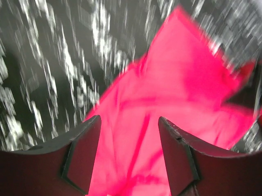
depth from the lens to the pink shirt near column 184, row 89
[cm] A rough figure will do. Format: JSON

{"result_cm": 46}

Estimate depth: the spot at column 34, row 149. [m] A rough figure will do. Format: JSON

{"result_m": 0.07}

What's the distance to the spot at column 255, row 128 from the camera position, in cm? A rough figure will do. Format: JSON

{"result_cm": 49}

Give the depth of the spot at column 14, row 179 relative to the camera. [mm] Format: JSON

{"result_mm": 47}

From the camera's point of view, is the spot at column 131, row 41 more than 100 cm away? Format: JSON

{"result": false}

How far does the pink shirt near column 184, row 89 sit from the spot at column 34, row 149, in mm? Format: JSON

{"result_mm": 441}

